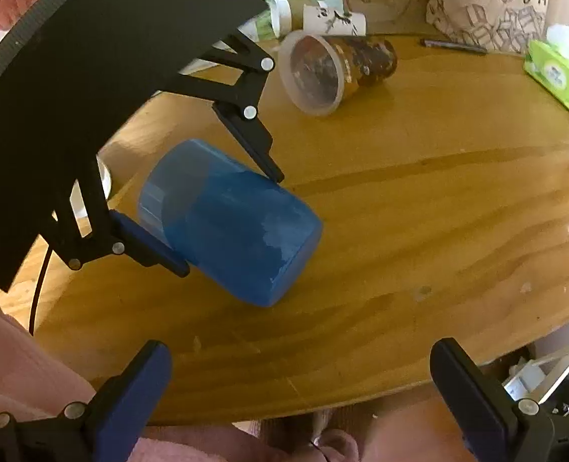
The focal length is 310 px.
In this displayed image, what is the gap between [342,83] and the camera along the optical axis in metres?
0.246

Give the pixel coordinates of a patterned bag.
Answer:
(489,7)

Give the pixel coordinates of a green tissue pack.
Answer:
(558, 78)

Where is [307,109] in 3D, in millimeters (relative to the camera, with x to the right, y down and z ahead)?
(22, -126, 304)

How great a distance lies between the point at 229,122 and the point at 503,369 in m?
0.978

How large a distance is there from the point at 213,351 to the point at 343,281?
0.321 ft

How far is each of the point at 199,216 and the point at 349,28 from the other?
351 mm

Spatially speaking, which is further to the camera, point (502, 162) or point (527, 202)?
point (502, 162)

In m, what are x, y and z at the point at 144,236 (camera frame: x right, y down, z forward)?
(-0.078, 0.002, 0.161)

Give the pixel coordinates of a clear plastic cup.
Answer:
(332, 67)

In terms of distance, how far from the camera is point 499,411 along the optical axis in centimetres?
5.7

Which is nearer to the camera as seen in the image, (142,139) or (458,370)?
(458,370)

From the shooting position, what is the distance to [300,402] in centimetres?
16.3

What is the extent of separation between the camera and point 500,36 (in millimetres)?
336

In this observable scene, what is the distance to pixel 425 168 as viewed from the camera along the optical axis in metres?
0.243

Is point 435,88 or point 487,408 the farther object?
point 435,88

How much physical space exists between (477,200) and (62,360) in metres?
0.372

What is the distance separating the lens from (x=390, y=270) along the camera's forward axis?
19.9 cm

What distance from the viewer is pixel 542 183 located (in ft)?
0.710

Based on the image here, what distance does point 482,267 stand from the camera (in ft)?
0.615
